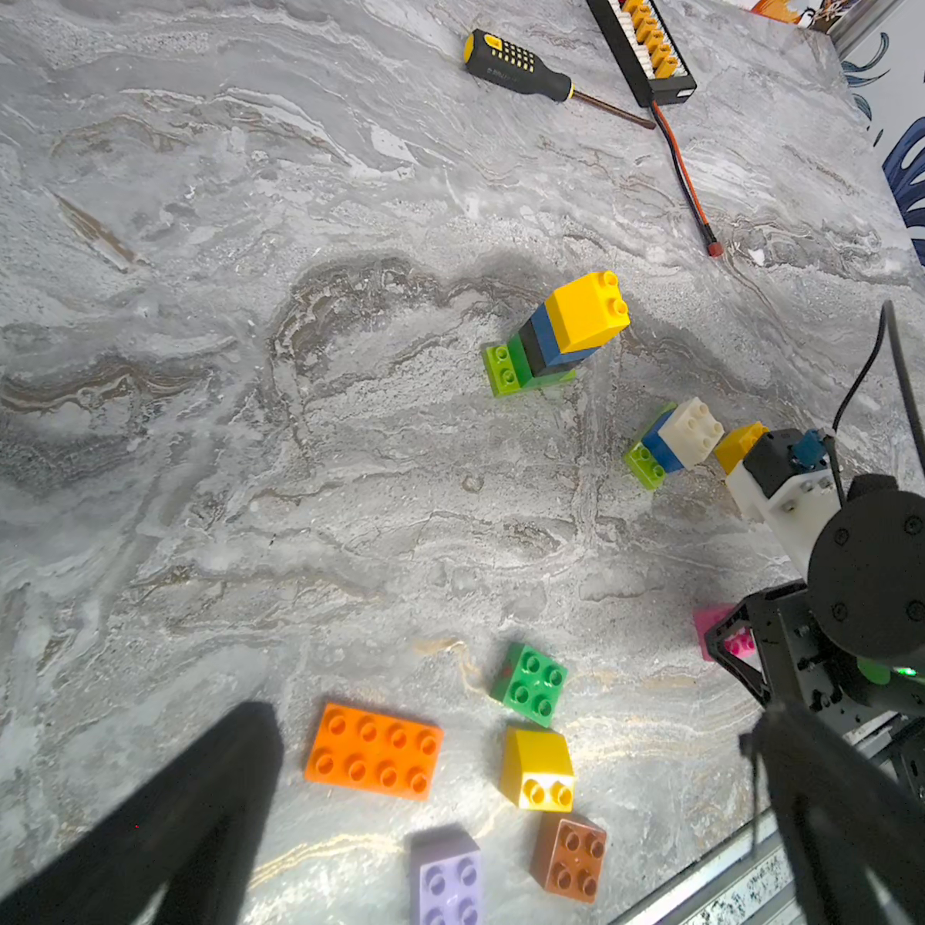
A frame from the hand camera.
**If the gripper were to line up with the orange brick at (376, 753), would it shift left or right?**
left

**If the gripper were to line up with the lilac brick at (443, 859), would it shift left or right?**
left

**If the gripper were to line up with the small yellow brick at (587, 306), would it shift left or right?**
right

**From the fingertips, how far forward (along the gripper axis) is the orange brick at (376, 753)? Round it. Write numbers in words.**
ten centimetres

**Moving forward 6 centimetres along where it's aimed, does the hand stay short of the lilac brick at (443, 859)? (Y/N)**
Y

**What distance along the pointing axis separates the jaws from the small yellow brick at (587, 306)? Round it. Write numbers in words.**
twenty-two centimetres

